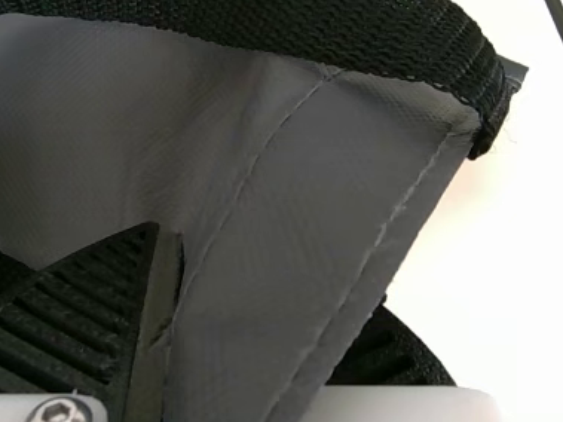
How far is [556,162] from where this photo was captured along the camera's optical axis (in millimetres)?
467

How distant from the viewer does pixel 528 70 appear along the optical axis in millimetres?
475

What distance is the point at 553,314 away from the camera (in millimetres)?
439

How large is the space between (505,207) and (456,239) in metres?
0.05

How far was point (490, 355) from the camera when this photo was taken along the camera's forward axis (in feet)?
1.35

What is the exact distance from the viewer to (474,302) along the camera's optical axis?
0.41m

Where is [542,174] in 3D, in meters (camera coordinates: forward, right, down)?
(0.460, 0.200, -0.028)

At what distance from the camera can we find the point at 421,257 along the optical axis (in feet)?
1.32

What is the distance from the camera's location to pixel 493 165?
0.45 metres

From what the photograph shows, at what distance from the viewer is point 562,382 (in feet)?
1.41

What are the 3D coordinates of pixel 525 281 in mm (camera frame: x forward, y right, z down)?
(435, 175, 51)

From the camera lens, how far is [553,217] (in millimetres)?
456

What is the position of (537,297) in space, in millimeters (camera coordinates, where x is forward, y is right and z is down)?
(436, 184, 62)
